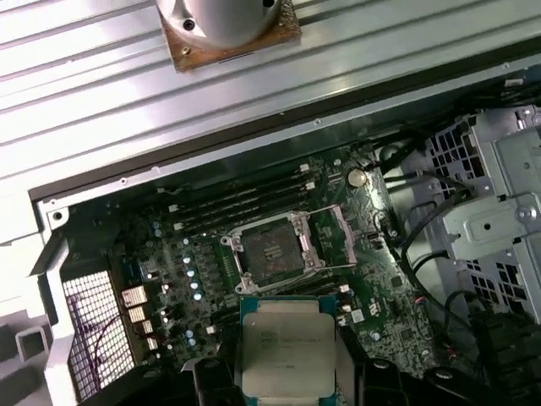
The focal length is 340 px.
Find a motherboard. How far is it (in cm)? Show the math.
Position in the image: (305, 226)
Edges: (130, 321), (394, 258)
Apparent span = √((394 − 130)² + (321 − 258)²) = 271 px
True span ≈ 28.9 cm
Distance from the camera = focal length × true span / apparent span = 340 × 28.9 / 271 = 36.3 cm
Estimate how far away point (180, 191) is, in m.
0.36
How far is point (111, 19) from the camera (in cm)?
41.1
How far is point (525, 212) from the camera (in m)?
0.29
